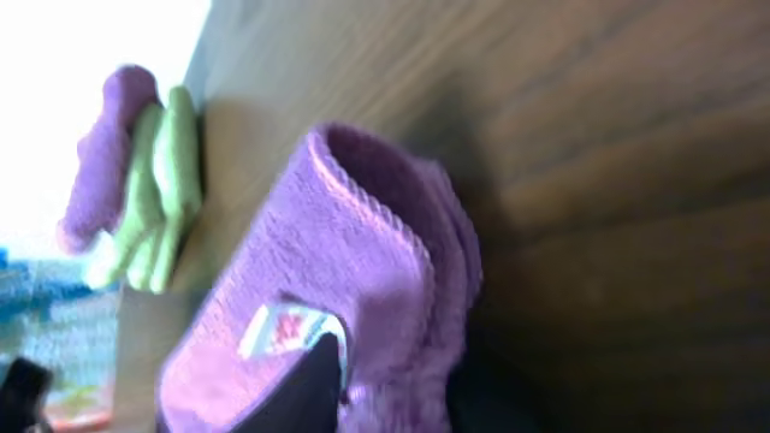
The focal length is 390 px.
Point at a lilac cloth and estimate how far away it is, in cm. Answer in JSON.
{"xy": [94, 206], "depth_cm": 29.2}
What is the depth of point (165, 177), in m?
0.297
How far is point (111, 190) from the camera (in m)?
0.296
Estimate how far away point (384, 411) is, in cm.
8.1
